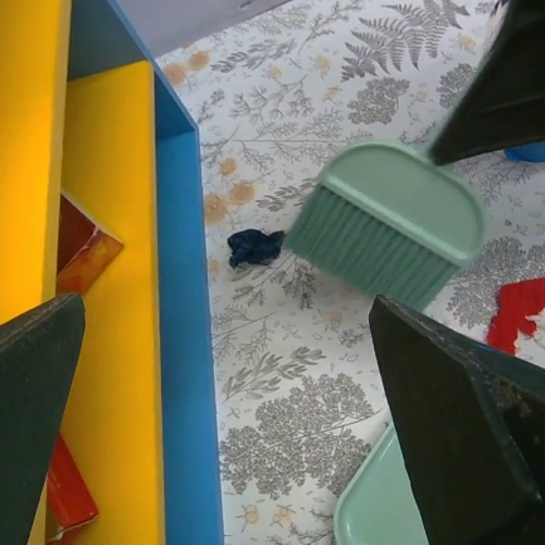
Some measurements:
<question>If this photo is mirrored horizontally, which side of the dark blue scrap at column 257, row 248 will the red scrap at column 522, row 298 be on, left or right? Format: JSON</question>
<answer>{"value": "left"}</answer>
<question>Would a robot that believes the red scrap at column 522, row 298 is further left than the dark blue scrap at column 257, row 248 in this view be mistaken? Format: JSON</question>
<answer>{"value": "yes"}</answer>
